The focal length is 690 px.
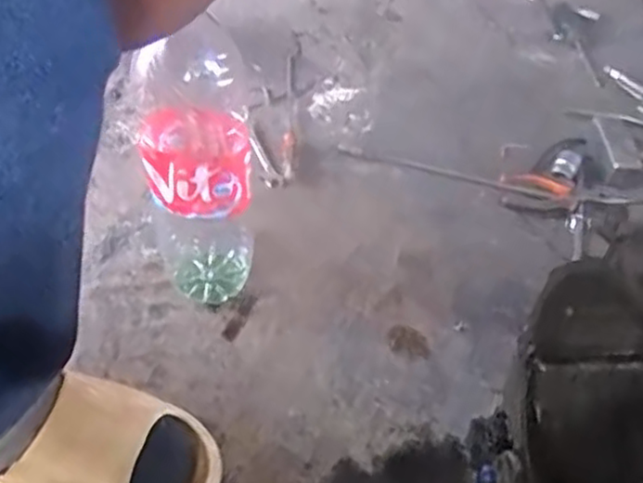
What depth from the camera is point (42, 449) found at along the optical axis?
500 mm

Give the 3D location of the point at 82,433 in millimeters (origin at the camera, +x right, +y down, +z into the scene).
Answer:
(-177, 141, 516)

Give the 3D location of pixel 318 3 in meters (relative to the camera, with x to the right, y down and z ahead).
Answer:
(-0.004, -0.369, 1.072)

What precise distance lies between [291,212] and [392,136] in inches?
7.61

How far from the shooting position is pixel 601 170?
0.846 meters

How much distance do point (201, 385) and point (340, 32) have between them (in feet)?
1.998

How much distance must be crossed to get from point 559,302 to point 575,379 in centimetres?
4.7

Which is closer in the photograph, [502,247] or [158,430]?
[158,430]

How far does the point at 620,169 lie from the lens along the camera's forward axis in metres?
0.831

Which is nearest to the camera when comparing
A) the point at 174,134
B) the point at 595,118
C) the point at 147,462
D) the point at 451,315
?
the point at 147,462

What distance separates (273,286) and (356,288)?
0.085m

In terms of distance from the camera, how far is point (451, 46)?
1055 mm

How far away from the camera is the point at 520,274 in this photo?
73.0 cm

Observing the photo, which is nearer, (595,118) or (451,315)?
(451,315)

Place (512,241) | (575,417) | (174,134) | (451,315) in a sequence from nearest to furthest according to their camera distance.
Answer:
(575,417)
(174,134)
(451,315)
(512,241)

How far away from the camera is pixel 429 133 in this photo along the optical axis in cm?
89.4

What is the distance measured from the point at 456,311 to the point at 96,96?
511mm

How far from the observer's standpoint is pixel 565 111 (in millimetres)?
893

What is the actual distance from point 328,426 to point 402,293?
16.3cm

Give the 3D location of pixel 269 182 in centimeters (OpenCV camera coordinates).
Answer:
(-6.0, -6.8, 79.8)

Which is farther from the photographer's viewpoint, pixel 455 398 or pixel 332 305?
pixel 332 305

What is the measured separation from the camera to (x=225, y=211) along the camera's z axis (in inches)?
23.42

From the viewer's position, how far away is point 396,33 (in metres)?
1.045
